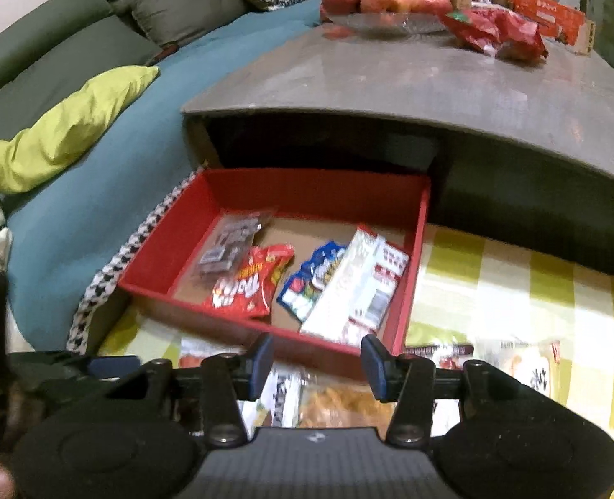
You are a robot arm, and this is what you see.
Find a grey low table. Give the pixel, then the depth in centimetres. (Use absent if it's out of view.)
(396, 90), 26.0 centimeters
Need depth of the green-checked cloth at (522, 279) from the camera. (Use absent if it's out of view.)
Roughly 25.9 centimeters from the viewpoint.
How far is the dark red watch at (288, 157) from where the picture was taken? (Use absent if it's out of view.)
absent
Does the photo show a red box? Write 1 for yes and 0 for no.
1
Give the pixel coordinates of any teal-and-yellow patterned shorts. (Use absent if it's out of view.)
absent
